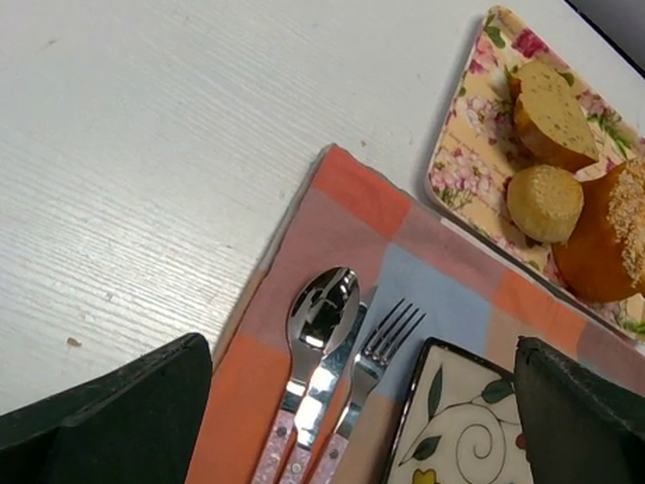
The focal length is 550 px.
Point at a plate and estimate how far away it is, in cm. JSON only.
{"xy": [479, 154], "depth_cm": 46.0}
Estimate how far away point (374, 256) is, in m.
0.39
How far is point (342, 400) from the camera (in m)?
0.36
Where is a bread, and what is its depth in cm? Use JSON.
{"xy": [544, 197], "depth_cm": 43.7}
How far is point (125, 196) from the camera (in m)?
0.31
